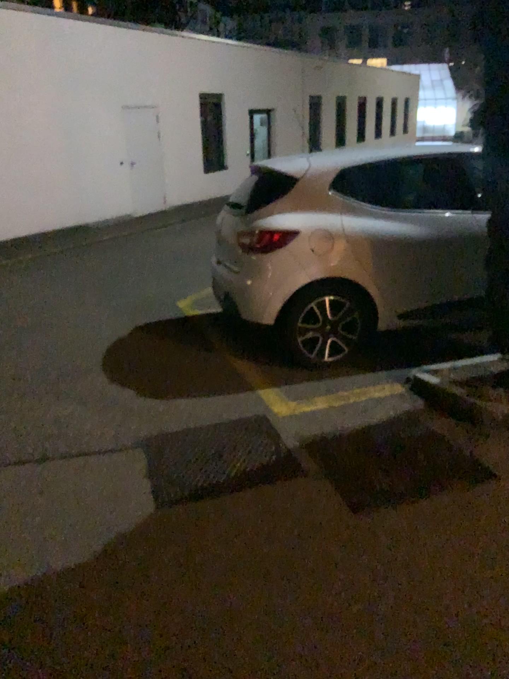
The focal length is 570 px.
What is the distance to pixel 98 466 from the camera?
2.82m

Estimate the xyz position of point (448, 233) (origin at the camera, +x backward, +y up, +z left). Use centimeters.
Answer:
(-373, 65, -127)

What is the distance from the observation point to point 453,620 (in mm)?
1815

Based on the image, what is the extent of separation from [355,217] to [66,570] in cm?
259

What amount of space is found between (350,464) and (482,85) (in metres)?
1.96

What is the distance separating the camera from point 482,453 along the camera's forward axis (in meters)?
2.69

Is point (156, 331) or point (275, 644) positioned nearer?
point (275, 644)

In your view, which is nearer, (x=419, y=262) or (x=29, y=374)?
(x=419, y=262)

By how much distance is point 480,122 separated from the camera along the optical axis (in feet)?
9.64

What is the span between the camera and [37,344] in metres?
4.62

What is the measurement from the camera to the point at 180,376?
3885 millimetres

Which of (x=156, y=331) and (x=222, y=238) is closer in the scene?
(x=222, y=238)

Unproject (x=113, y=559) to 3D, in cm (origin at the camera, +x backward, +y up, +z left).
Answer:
(-216, -86, 53)

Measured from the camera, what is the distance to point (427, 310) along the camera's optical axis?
3.85 meters

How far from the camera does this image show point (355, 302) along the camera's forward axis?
382 centimetres

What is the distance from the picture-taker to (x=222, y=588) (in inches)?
78.5

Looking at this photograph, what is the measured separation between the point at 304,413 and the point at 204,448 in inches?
25.9

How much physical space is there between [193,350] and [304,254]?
1302 mm

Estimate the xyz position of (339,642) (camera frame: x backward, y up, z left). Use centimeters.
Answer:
(-176, -96, -27)

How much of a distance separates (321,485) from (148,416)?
48.4 inches

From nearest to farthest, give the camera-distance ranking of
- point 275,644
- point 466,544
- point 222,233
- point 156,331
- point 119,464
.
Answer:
point 275,644 < point 466,544 < point 119,464 < point 222,233 < point 156,331

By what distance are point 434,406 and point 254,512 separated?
135 centimetres

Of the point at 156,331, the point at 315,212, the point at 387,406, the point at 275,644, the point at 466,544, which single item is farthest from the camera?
the point at 156,331
